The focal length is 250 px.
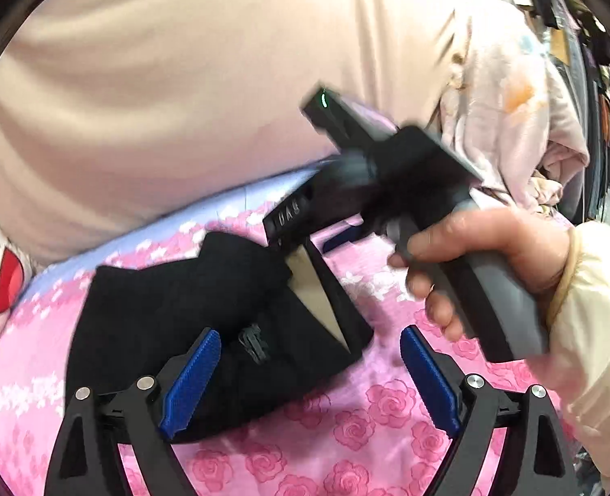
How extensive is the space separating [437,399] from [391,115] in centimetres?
57.4

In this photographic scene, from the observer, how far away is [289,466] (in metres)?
0.119

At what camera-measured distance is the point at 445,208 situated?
0.116 m

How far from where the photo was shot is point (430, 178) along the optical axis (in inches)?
4.16

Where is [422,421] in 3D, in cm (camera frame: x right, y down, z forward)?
(8.3, 12.0, 13.1)

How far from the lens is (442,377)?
0.071 meters

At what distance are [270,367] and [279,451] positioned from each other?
6.8 cm

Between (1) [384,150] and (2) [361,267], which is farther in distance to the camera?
(2) [361,267]

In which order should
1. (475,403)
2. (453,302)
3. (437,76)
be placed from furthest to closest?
(437,76), (453,302), (475,403)

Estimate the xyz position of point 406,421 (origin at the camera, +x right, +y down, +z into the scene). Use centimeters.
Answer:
(7.1, 12.0, 13.4)

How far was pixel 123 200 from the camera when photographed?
418mm

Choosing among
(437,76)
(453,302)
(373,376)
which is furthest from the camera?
(437,76)

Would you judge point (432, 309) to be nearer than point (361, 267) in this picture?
Yes

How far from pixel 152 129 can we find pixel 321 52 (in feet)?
1.099

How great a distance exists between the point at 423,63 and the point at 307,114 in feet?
1.646

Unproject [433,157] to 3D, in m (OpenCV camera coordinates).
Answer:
(0.054, -0.039, 0.092)

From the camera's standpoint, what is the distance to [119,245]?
1.477ft

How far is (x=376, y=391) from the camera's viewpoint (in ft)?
0.526

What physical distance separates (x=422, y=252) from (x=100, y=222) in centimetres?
61.6

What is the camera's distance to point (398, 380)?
0.536 ft

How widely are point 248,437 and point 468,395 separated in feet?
0.503

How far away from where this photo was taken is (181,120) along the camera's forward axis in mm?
354

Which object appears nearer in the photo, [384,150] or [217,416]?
[384,150]
